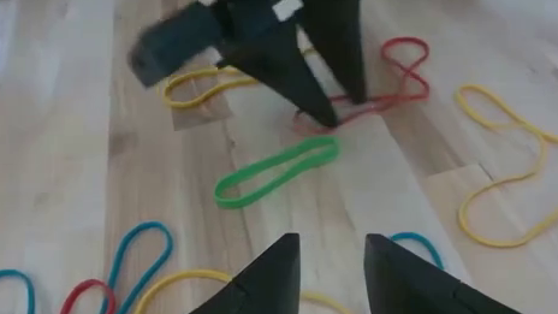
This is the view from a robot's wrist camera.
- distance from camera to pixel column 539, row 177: 20.7 cm
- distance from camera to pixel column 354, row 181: 22.0 cm
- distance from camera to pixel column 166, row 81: 29.7 cm
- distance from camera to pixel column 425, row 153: 22.7 cm
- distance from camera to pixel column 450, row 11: 31.6 cm
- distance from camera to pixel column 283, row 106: 26.6 cm
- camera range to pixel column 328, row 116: 24.2 cm
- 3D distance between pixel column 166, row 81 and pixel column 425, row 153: 19.1 cm
